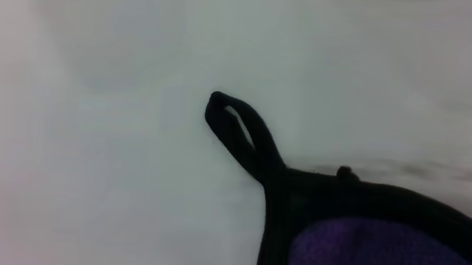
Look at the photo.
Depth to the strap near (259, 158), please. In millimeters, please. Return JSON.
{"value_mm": 267}
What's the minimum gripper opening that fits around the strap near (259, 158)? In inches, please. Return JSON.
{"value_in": 1.0}
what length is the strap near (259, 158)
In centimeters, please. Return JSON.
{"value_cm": 5.4}
